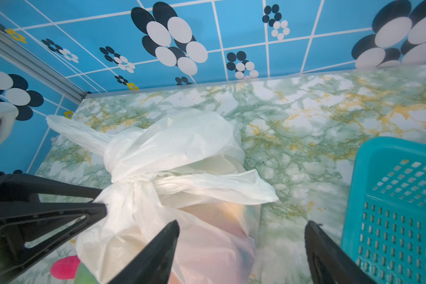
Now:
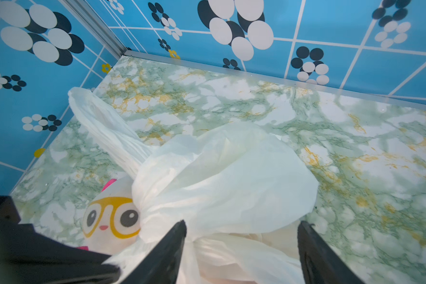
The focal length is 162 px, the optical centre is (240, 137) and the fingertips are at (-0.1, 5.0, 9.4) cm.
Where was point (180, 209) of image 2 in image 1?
[135, 156]
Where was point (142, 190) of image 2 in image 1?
[109, 158]
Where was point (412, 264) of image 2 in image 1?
[331, 175]
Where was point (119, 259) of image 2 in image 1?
[101, 197]
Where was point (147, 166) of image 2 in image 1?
[111, 143]
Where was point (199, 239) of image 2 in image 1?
[155, 179]
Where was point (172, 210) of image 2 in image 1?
[130, 159]
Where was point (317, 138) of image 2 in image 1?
[256, 114]
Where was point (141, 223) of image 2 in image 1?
[111, 173]
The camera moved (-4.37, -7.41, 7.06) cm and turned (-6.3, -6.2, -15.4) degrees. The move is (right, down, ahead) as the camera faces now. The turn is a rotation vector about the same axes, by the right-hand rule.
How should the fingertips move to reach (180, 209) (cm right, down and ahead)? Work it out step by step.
Same point in image 1: (135, 156)
Lens distortion: small
Without the rotation = (135, 156) rotated by (6.3, 6.2, 15.4) degrees = (159, 113)
Parallax in y = 113 - 209 = -96 px
Pixels from centre = 113 - 137 = -24 px
Depth = (focal length * move down - pixels from centre * move ahead) / parallax = (162 * (-7.41) - (-24) * 7.06) / (-96) = (-1200.42 - (-169.44)) / (-96) = -1030.98 / (-96) = 10.7 cm
Right of the camera ≈ -4.0 cm
Down from the camera ≈ 4.5 cm
Offset = (right, down, depth) - fingertips = (-4.0, 4.5, 10.7) - (-0.1, 5.0, 9.4) = (-3.9, -0.5, 1.3) cm
Between the fingers? maybe
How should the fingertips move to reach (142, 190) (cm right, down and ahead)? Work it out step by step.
Same point in image 1: (109, 158)
Lens distortion: small
Without the rotation = (109, 158) rotated by (6.3, 6.2, 15.4) degrees = (137, 109)
Parallax in y = 109 - 190 = -81 px
Pixels from centre = 109 - 137 = -28 px
Depth = (focal length * move down - pixels from centre * move ahead) / parallax = (162 * (-7.41) - (-28) * 7.06) / (-81) = (-1200.42 - (-197.68)) / (-81) = -1002.74 / (-81) = 12.4 cm
Right of the camera ≈ -7.7 cm
Down from the camera ≈ 3.8 cm
Offset = (right, down, depth) - fingertips = (-7.7, 3.8, 12.4) - (-0.1, 5.0, 9.4) = (-7.6, -1.2, 3.0) cm
Between the fingers? no
